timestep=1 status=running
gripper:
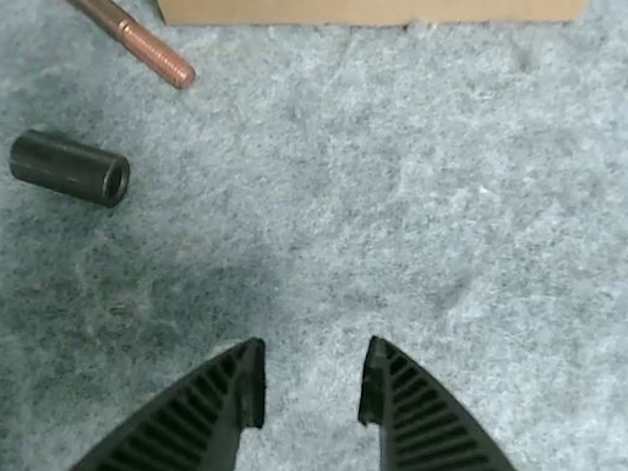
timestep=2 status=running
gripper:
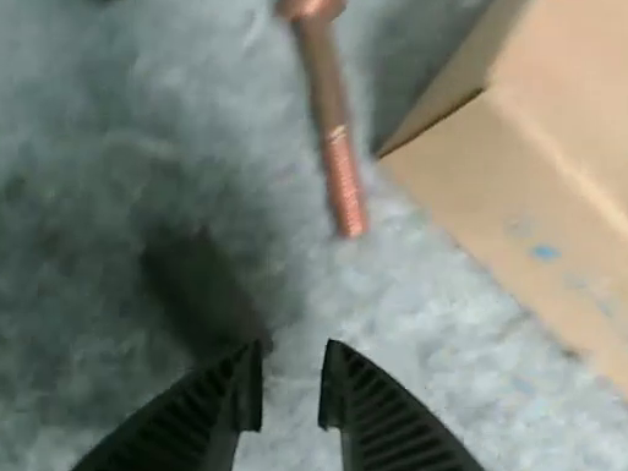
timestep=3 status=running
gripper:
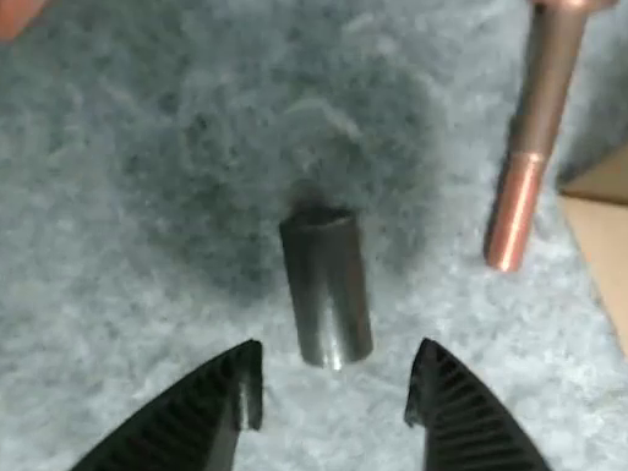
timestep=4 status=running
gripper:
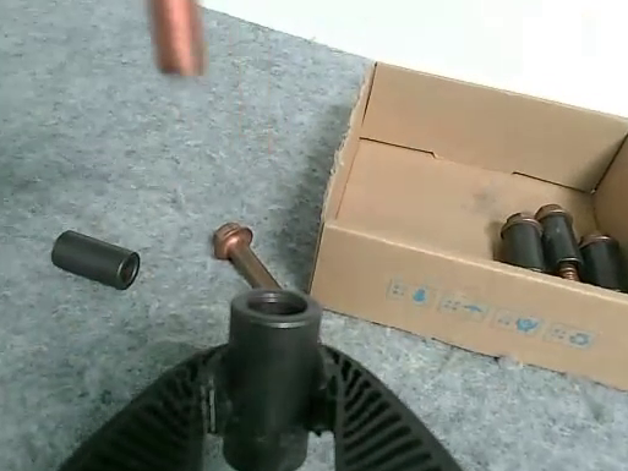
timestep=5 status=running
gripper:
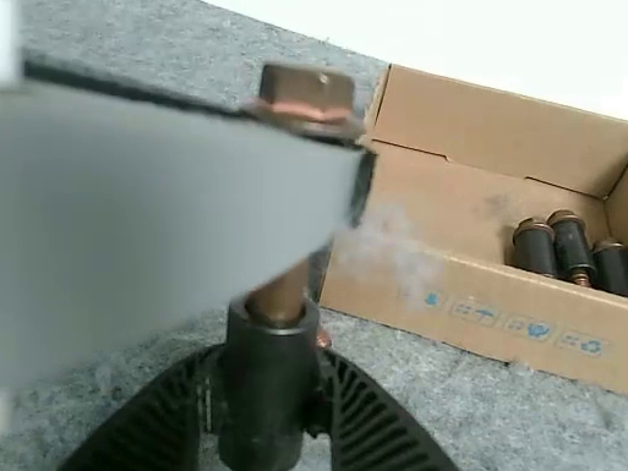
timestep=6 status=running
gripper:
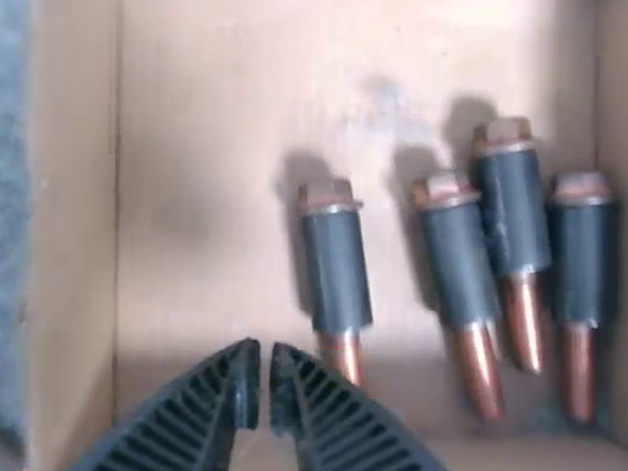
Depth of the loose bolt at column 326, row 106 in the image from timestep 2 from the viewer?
152 mm
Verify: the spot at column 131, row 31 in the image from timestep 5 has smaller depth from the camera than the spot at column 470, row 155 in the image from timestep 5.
no
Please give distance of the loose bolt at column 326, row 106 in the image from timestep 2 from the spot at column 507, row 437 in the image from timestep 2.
109 mm
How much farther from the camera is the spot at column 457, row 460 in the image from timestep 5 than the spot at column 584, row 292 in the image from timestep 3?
47 mm
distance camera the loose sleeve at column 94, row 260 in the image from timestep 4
236 mm
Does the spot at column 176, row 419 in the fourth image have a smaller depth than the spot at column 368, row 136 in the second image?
yes
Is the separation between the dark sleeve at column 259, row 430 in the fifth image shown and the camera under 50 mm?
no
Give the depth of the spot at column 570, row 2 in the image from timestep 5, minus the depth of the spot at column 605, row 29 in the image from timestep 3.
234 mm
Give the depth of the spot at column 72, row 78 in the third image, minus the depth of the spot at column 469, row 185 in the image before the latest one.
-216 mm
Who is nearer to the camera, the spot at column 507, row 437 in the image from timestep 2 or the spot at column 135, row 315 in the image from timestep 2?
the spot at column 135, row 315 in the image from timestep 2
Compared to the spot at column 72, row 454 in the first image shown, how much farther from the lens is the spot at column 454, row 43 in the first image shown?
38 mm
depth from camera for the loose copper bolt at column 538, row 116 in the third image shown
135 mm
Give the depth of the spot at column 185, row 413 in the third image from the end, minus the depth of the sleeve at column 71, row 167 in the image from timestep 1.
-83 mm
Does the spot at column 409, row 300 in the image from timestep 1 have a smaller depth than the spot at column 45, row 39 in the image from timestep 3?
no
